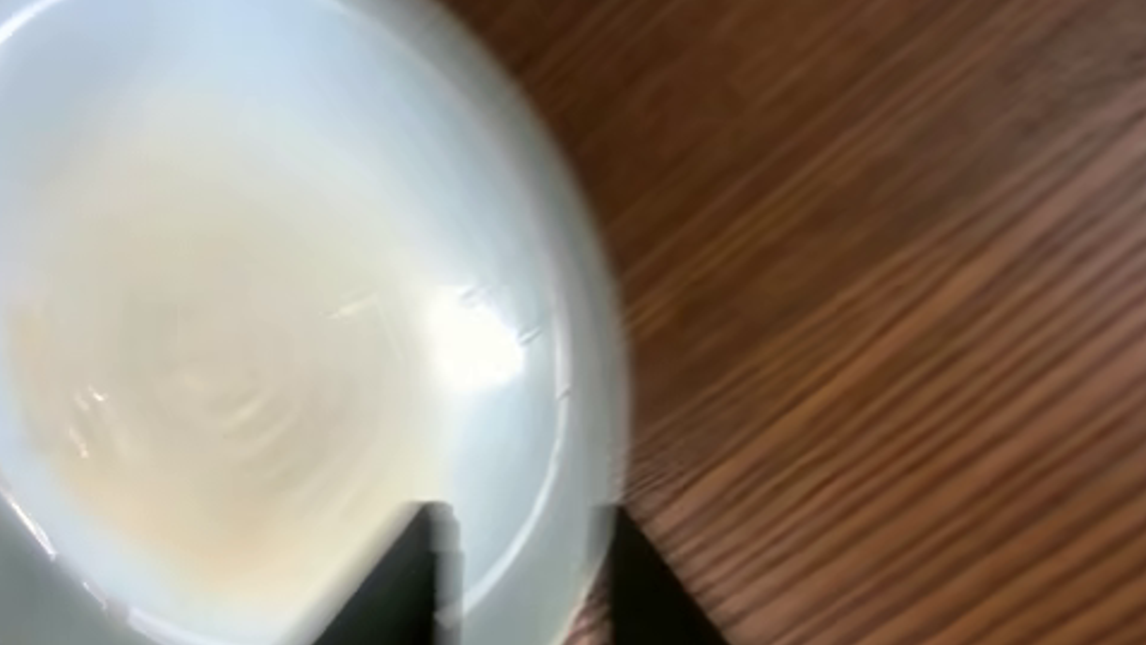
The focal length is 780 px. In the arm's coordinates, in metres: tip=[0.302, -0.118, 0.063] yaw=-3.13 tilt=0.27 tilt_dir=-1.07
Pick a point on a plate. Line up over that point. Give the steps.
Plate: at (173, 308)
Going straight down, the gripper lands at: (566, 360)
Error right in the picture ≈ -0.088 m
Error up in the picture ≈ 0.006 m
Picture right, in the arm's axes = (cos(yaw), sin(yaw)) = (cos(-3.13), sin(-3.13)) = (-1.000, -0.012)
Picture up, in the arm's axes = (-sin(yaw), cos(yaw)) = (0.012, -1.000)
Move = error right * picture right + error up * picture up = -0.088 * (-1.000, -0.012) + 0.006 * (0.012, -1.000) = (0.088, -0.005) m
Target = tip + move = (0.302, -0.118) + (0.088, -0.005) = (0.390, -0.123) m
Distance to move = sqrt(0.088^2 + (-0.005)^2) = 0.088 m
Lined up before the move (within 0.02 m)? 0.088 >= 0.02, so no
